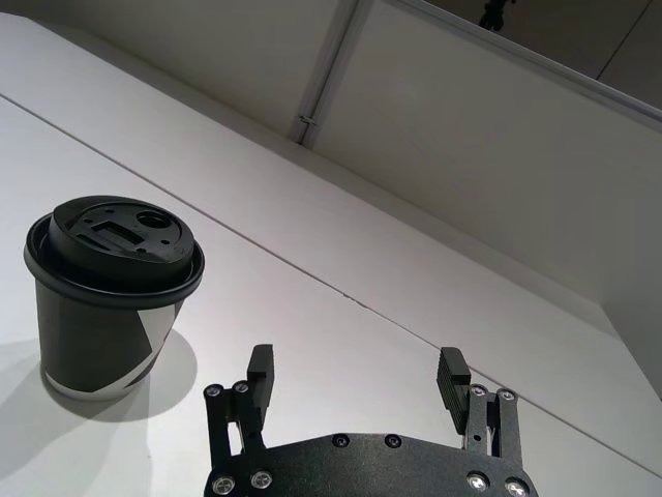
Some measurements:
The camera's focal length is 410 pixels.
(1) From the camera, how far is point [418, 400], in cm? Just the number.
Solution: 38.7
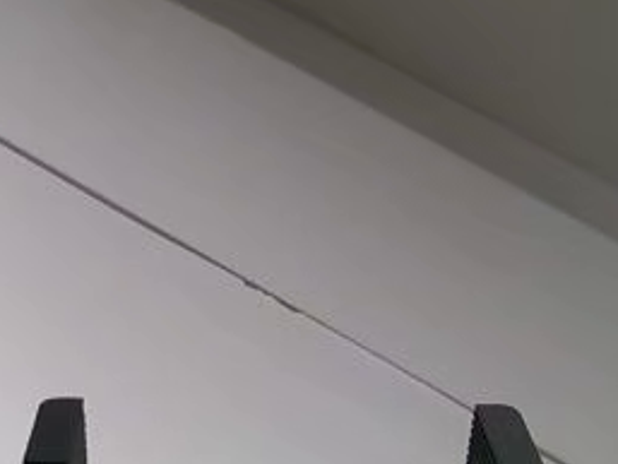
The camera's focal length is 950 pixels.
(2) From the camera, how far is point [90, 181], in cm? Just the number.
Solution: 48.2
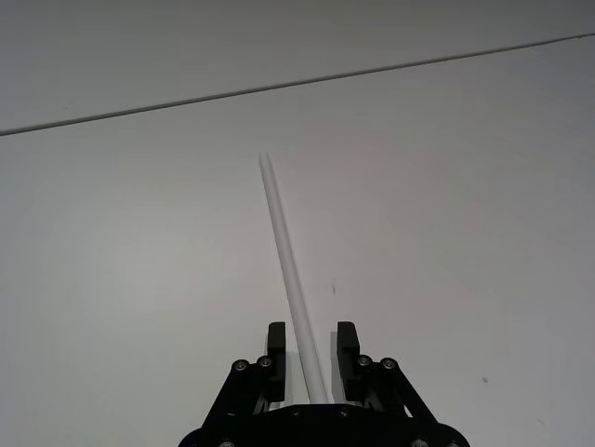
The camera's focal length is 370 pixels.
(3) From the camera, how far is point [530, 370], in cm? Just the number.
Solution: 16.9
